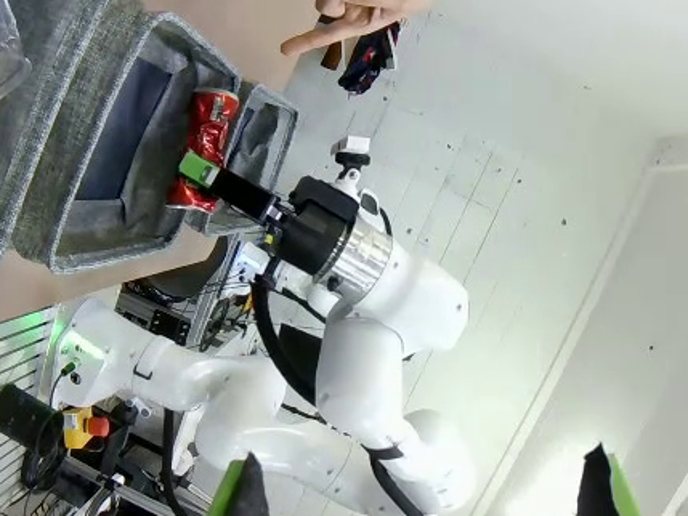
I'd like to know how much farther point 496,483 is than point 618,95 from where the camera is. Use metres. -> roughly 0.52 metres
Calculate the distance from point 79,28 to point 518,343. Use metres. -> roughly 3.82 metres
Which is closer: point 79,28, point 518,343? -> point 79,28
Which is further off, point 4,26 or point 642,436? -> point 642,436
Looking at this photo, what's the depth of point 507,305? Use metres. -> roughly 3.82 metres
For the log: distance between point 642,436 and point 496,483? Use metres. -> roughly 1.65 metres
